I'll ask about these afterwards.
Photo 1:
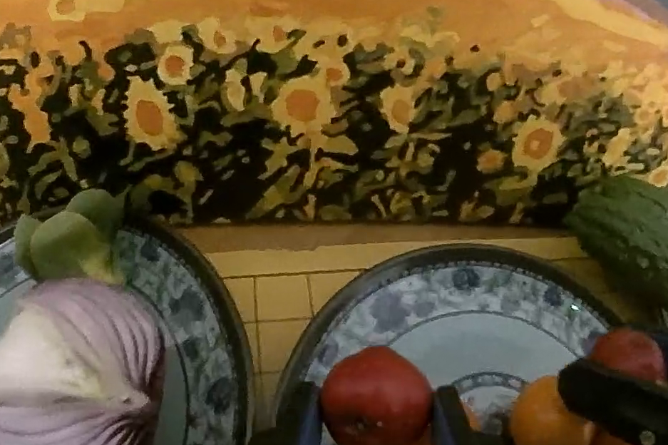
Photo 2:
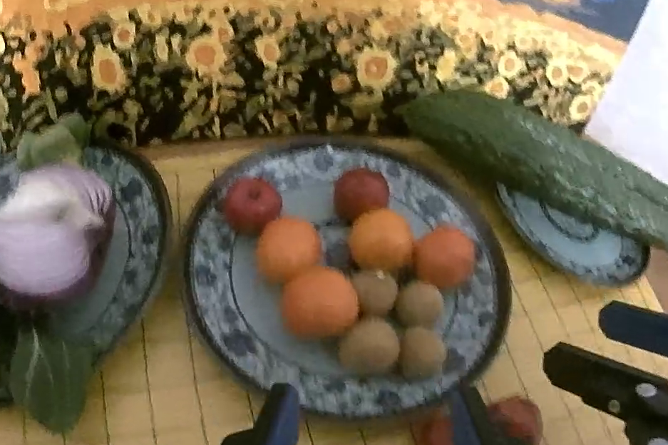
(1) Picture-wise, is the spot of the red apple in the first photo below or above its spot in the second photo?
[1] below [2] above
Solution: 1
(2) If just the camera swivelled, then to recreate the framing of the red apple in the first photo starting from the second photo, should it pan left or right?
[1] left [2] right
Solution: 1
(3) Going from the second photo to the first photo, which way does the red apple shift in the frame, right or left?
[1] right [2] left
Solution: 1
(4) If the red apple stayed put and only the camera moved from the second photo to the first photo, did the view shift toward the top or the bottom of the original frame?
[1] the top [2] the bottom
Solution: 1
